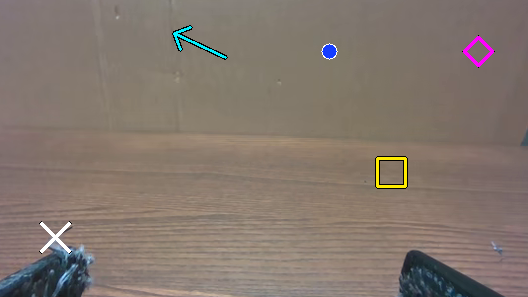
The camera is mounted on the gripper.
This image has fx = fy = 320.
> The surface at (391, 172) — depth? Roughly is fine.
The range from the camera to the surface at (391, 172) is 523 mm.
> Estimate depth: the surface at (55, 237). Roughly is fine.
From where the picture was taken, the surface at (55, 237) is about 356 mm away.
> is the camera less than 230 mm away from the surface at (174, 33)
no
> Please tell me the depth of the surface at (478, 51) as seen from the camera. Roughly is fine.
Relative to the camera, the surface at (478, 51) sits at a depth of 563 mm.
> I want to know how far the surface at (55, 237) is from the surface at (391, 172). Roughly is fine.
The surface at (391, 172) lies at a distance from the surface at (55, 237) of about 479 mm.
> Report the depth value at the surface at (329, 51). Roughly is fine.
From the viewpoint of this photo, the surface at (329, 51) is 570 mm away.
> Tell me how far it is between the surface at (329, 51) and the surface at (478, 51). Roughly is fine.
The surface at (478, 51) lies at a distance from the surface at (329, 51) of about 252 mm.
